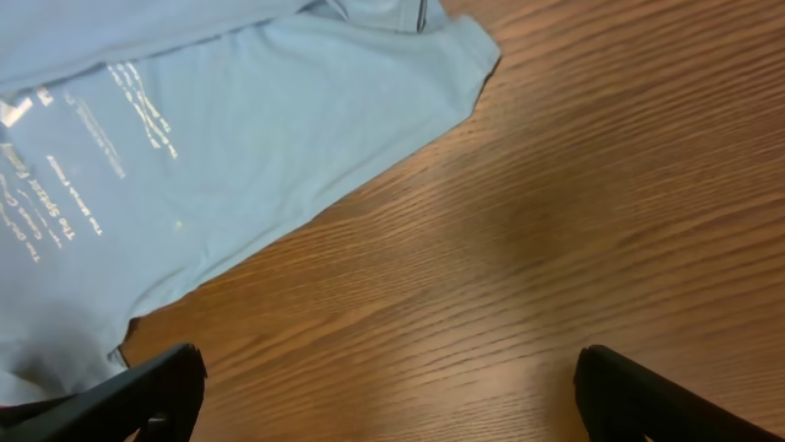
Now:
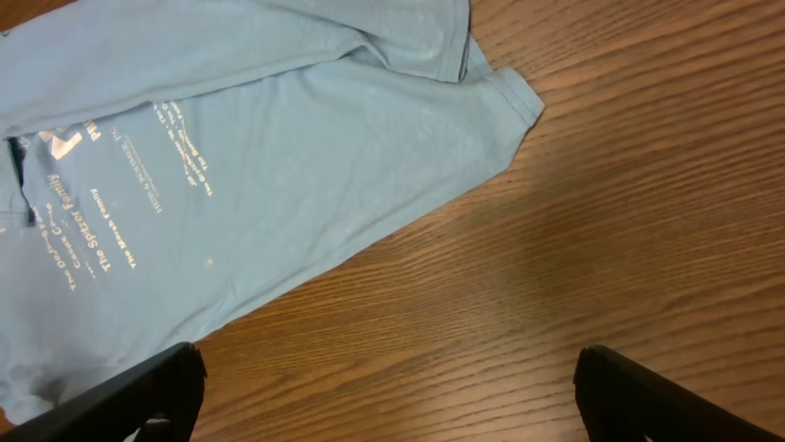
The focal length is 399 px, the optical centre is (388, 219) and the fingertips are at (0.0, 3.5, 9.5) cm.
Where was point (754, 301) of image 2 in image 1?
[696, 234]
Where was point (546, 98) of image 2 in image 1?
[503, 47]
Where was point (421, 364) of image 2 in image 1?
[392, 314]
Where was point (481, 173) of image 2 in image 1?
[443, 123]
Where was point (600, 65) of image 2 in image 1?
[552, 14]
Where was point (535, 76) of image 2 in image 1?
[493, 26]
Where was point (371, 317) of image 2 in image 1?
[341, 272]
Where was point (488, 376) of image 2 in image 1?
[457, 321]
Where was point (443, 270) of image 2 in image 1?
[410, 222]
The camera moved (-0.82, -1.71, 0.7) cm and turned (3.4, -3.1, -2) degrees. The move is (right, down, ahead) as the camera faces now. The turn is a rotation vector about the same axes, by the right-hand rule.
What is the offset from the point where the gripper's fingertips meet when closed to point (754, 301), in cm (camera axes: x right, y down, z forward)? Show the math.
In image 1: (696, 234)
Lens distortion: small
With the camera's turn undone = (696, 234) rotated by (-3.4, 3.1, 2) degrees = (732, 271)
Shift in y = 271 - 301 = -30 px
Pixels from centre = 271 - 219 = 52 px
Depth = (focal length * move down - pixels from centre * move ahead) / shift = (399 * (-1.71) - 52 * 0.7) / (-30) = (-682.29 - 36.4) / (-30) = -718.69 / (-30) = 24.0 cm
Right of the camera ~ 22.3 cm
Down from the camera ~ 5.0 cm
From the fingertips = (right, down, depth) - fingertips = (22.3, 5.0, 24.0) - (0.0, 3.5, 9.5) = (22.3, 1.5, 14.5) cm
Is that point where the fingertips would close? no
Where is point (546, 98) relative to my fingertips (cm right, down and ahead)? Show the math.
In image 1: (503, 47)
Lens distortion: small
With the camera's turn undone = (503, 47) rotated by (-3.4, 3.1, 2) degrees = (529, 76)
Shift in y = 76 - 98 = -22 px
Pixels from centre = 76 - 219 = -143 px
Depth = (focal length * move down - pixels from centre * move ahead) / shift = (399 * (-1.71) - (-143) * 0.7) / (-22) = (-682.29 - (-100.1)) / (-22) = -582.19 / (-22) = 26.5 cm
Right of the camera = (x - centre x) * depth / focal length = (546 - 388) * 26.5 / 399 = 10.5 cm
Down from the camera = (y - centre y) * depth / focal length = (98 - 219) * 26.5 / 399 = -8.0 cm
From the fingertips = (right, down, depth) - fingertips = (10.5, -8.0, 26.5) - (0.0, 3.5, 9.5) = (10.5, -11.5, 17.0) cm
Is that point where the fingertips would close? no
